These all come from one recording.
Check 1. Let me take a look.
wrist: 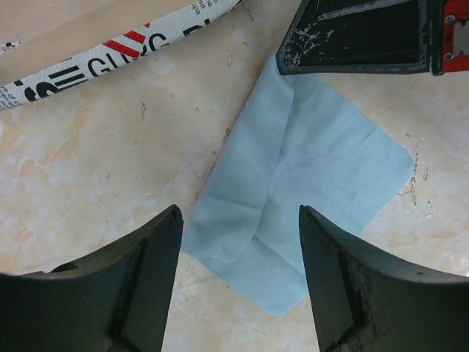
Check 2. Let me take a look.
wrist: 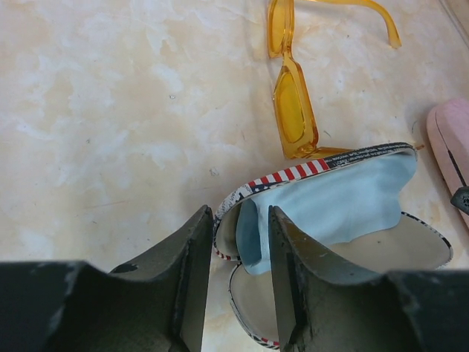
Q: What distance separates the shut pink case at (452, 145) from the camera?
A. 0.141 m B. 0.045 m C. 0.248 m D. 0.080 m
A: C.
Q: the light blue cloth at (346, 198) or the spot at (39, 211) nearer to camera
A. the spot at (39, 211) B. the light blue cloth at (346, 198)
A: A.
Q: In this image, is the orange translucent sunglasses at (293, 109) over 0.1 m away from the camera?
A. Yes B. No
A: A.
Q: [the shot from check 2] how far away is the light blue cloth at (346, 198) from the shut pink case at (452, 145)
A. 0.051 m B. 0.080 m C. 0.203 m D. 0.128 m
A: D.
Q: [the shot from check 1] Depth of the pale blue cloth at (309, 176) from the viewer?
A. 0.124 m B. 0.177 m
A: B.
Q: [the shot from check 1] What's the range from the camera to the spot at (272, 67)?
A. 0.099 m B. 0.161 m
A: B.
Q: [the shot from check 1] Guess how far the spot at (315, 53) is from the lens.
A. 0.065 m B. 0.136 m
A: B.
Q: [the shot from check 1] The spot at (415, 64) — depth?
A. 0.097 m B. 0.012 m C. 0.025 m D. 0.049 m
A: A.
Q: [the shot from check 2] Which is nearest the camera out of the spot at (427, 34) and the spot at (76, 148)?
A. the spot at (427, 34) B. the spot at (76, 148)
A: B.
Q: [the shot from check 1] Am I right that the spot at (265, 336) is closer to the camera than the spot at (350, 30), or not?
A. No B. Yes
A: A.
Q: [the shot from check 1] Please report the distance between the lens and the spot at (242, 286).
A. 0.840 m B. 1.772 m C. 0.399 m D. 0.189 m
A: D.
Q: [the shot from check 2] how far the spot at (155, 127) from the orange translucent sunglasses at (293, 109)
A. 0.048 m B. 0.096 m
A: B.
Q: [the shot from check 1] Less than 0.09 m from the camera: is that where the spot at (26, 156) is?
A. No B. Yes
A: A.
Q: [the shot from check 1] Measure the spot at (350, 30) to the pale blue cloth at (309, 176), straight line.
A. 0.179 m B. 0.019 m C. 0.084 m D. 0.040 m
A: C.
